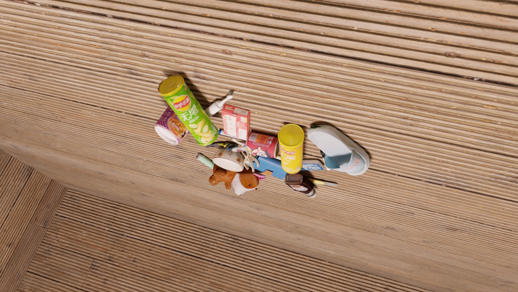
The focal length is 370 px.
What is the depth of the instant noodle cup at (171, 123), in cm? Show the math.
Opposite edges: (160, 117), (182, 138)
Physical size parallel to the image plane ≈ 9.1 cm
Size in pixels = sqrt((182 - 160)^2 + (138 - 117)^2) = 30 px
Depth = focal length * physical size / size in pixels = 370 * 9.1 / 30 = 112.2 cm
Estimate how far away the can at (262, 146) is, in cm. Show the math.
Opposite edges: (246, 142), (278, 148)
Physical size parallel to the image plane ≈ 9.9 cm
Size in pixels = sqrt((278 - 246)^2 + (148 - 142)^2) = 33 px
Depth = focal length * physical size / size in pixels = 370 * 9.9 / 33 = 111.0 cm
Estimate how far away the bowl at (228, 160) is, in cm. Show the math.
Opposite edges: (212, 159), (243, 168)
Physical size parallel to the image plane ≈ 11.5 cm
Size in pixels = sqrt((243 - 212)^2 + (168 - 159)^2) = 32 px
Depth = focal length * physical size / size in pixels = 370 * 11.5 / 32 = 133.0 cm
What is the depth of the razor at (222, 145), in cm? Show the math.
Opposite edges: (205, 146), (238, 144)
Physical size parallel to the image plane ≈ 11.4 cm
Size in pixels = sqrt((238 - 205)^2 + (146 - 144)^2) = 33 px
Depth = focal length * physical size / size in pixels = 370 * 11.4 / 33 = 127.8 cm
